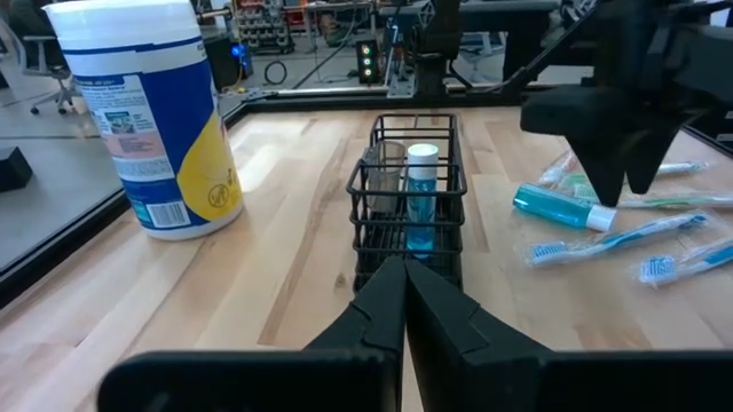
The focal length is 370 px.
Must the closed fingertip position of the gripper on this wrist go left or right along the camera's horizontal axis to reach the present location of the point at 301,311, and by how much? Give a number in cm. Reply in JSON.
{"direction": "left", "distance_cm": 6.6}

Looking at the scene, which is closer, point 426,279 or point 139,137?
point 426,279

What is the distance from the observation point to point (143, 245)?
15.33 inches

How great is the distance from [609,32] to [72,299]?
49.6 cm

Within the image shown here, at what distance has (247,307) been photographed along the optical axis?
31.4 centimetres

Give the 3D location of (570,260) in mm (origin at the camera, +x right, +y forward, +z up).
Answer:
(181, 332, -45)

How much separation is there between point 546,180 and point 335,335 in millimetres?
441

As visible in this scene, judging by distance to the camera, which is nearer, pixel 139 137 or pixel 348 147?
pixel 139 137

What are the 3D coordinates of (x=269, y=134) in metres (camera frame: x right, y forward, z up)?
(-0.175, 0.647, 0.132)

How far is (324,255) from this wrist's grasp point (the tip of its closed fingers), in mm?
256

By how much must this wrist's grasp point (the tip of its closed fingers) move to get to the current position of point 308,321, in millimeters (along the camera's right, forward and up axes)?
(-59, 189, -70)

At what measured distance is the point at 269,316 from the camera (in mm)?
305

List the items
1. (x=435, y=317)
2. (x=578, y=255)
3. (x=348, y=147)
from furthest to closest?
1. (x=348, y=147)
2. (x=578, y=255)
3. (x=435, y=317)

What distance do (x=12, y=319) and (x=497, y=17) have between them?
106.2cm

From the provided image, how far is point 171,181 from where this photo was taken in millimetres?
353

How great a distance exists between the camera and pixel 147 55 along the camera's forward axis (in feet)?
0.973

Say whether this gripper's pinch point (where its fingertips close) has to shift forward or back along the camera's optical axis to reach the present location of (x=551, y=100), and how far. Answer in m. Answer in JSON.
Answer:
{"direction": "forward", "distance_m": 0.161}

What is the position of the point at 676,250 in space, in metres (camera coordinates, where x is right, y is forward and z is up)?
(0.278, 0.332, -0.036)

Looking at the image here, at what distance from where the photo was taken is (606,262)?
327 mm

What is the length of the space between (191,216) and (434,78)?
0.503m

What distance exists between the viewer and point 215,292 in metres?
0.331

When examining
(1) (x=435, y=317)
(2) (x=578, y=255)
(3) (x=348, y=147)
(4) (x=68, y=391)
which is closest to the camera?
(1) (x=435, y=317)

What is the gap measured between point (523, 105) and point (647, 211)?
0.709 feet

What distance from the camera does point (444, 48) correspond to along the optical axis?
64.7 centimetres

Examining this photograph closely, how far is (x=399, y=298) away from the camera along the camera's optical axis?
7.9 cm

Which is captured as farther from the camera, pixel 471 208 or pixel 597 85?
pixel 471 208

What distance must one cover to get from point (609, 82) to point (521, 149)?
10.11 inches
